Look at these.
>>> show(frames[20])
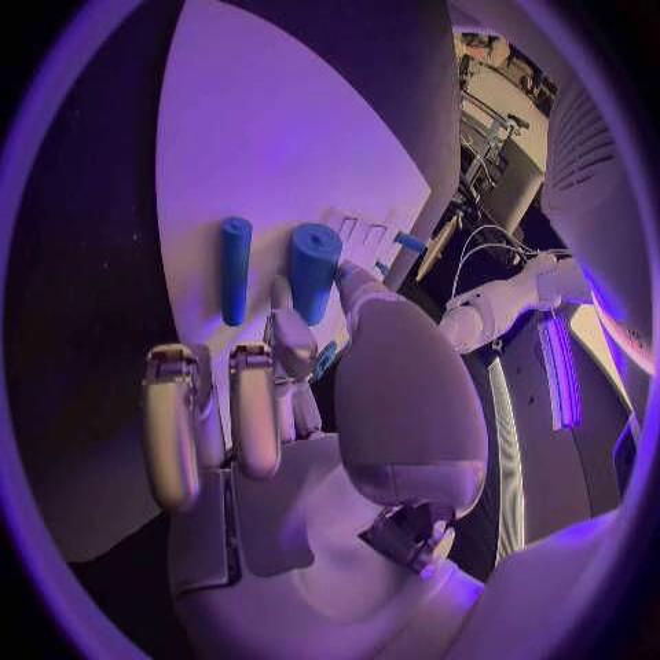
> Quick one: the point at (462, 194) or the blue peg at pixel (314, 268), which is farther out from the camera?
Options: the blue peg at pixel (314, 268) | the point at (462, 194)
the point at (462, 194)
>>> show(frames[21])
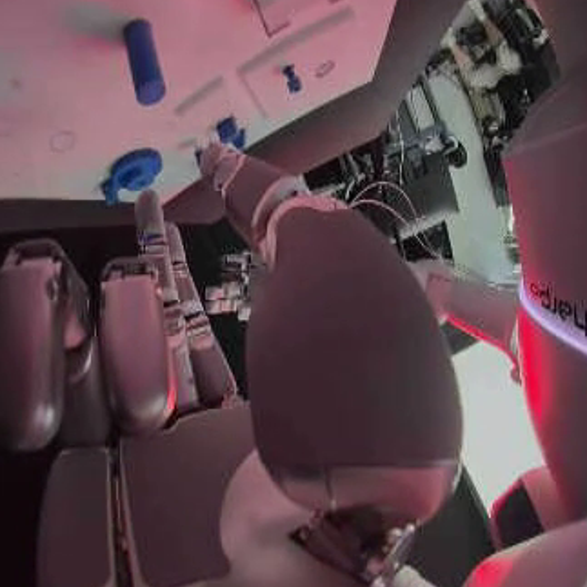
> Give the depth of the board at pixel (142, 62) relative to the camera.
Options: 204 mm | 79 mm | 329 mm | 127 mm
79 mm
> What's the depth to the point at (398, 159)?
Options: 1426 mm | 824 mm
1426 mm
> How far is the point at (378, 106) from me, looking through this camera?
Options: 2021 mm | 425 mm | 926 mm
425 mm
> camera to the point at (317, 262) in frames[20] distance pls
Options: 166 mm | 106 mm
106 mm
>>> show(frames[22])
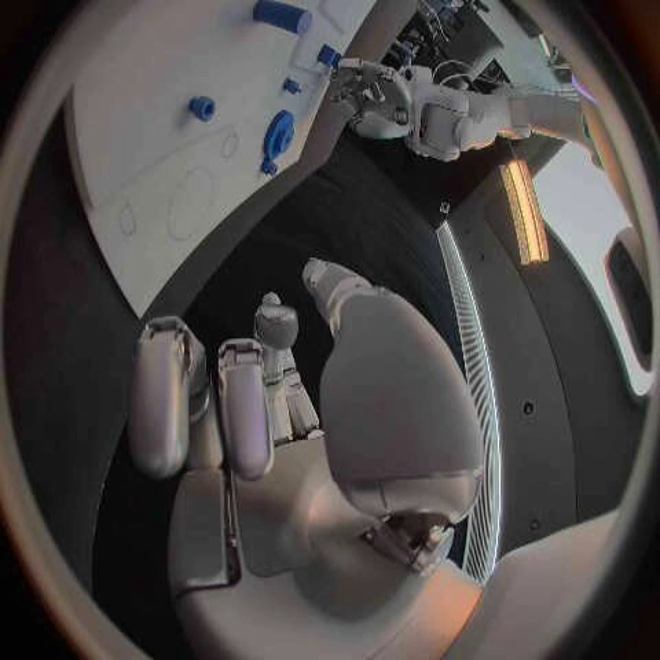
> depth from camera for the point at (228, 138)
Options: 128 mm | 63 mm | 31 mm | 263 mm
128 mm
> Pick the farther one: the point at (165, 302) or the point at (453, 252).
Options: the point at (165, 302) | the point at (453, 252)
the point at (453, 252)
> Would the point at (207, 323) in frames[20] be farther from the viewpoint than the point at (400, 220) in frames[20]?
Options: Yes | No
No
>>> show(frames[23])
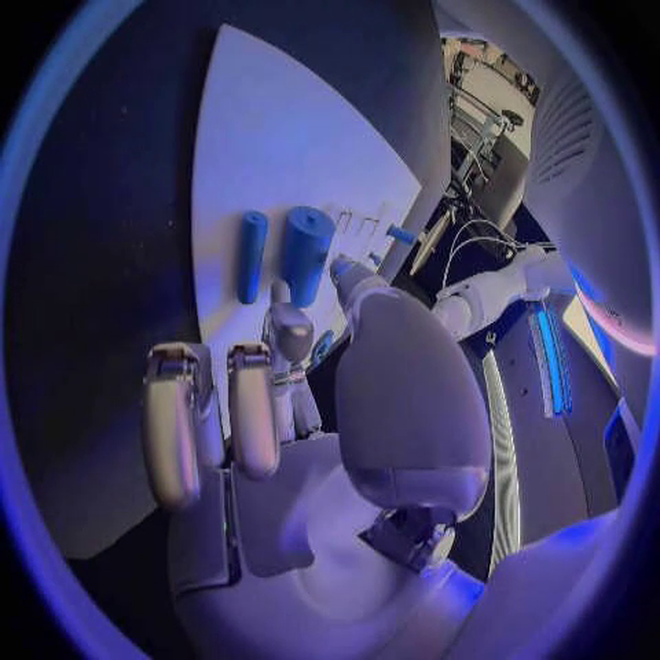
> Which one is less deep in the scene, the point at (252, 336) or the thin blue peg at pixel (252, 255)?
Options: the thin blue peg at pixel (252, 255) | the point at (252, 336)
the thin blue peg at pixel (252, 255)
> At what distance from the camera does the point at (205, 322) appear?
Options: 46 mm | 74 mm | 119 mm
119 mm
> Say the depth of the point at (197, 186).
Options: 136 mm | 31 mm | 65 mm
65 mm
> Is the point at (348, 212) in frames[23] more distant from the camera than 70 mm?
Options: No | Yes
Yes
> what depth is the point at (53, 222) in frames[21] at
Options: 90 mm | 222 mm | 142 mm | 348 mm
222 mm
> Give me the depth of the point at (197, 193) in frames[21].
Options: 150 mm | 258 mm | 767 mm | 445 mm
445 mm
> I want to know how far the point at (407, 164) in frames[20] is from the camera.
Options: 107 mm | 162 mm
162 mm
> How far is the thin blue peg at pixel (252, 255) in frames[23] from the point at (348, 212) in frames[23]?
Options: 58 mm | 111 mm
111 mm
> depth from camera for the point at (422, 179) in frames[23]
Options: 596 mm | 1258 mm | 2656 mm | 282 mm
282 mm
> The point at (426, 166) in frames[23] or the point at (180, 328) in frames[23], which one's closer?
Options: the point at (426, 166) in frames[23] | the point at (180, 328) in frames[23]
the point at (180, 328) in frames[23]
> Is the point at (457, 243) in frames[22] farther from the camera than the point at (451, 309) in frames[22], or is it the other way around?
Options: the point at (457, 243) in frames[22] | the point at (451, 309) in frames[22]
the point at (457, 243) in frames[22]
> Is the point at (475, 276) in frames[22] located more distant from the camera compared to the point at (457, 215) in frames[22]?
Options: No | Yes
No
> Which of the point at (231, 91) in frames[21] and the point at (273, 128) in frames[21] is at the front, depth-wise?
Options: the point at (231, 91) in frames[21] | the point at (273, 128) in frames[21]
the point at (231, 91) in frames[21]
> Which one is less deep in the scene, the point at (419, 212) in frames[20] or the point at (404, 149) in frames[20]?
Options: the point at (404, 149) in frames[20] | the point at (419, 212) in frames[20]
the point at (404, 149) in frames[20]
